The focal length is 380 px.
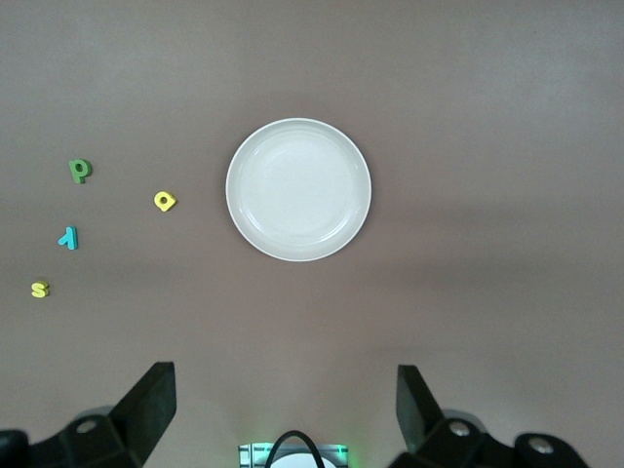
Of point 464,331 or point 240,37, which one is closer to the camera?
point 240,37

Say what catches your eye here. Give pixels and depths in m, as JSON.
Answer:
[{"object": "beige plate", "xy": [298, 189], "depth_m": 0.536}]

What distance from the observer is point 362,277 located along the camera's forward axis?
1.898 ft

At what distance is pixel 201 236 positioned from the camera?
0.559 metres

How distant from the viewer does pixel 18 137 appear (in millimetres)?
515

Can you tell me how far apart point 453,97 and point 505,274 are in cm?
27.9

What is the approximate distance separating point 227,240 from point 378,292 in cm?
24.4

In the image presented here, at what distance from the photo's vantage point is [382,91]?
0.502 metres

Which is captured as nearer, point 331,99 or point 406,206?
point 331,99

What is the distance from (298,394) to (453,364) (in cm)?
26.5

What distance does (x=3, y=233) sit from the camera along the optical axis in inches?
21.90

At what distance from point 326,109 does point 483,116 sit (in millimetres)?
214

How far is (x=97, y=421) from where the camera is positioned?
10.7 cm

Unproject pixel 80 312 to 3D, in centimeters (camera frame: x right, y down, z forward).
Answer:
(-37.2, 12.2, 59.5)

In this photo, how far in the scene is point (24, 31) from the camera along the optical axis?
1.569 ft

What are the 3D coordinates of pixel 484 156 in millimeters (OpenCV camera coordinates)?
(238, -111, 527)

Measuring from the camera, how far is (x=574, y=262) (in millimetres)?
574
